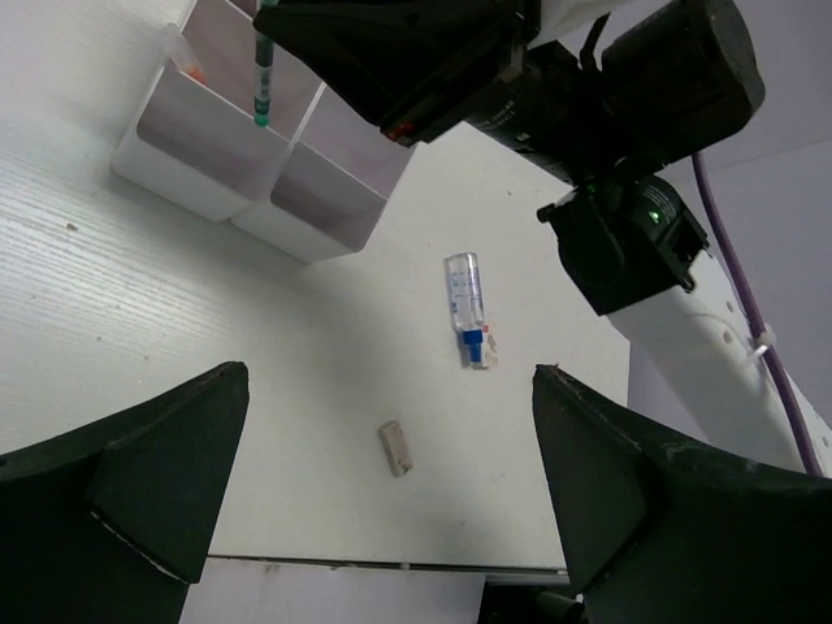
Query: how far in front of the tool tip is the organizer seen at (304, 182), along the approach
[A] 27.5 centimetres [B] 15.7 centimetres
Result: [A]
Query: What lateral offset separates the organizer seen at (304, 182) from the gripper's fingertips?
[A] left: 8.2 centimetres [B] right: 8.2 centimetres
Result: [A]
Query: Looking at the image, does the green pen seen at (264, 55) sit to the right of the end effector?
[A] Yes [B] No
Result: [B]
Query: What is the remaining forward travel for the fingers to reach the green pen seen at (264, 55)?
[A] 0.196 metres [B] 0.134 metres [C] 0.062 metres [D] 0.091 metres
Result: [A]
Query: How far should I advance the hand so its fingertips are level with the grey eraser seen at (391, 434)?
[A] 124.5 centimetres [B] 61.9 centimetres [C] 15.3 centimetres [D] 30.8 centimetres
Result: [C]
